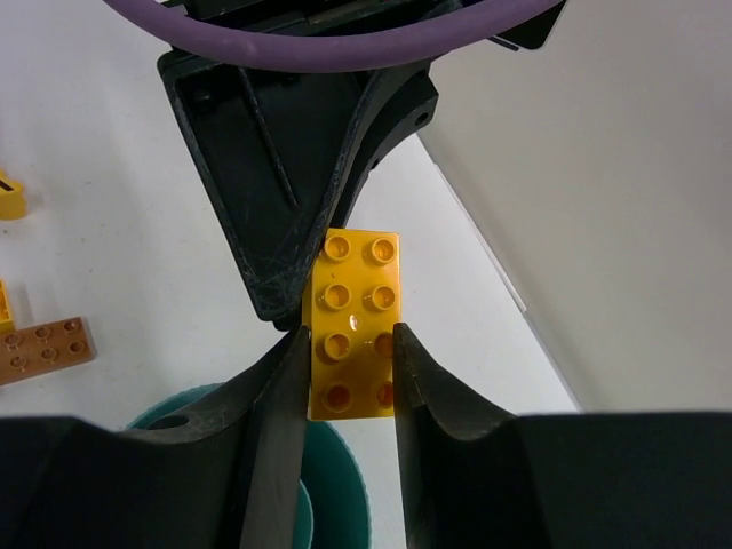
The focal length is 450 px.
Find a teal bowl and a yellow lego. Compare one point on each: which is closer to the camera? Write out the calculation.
Teal bowl: pixel (334, 517), depth ≈ 27.8 cm
Yellow lego: pixel (351, 300), depth ≈ 14.8 cm
Compare the depths: 14.8 < 27.8
Answer: yellow lego
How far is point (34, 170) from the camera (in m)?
0.36
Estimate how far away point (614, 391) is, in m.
0.53
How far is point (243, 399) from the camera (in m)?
0.09
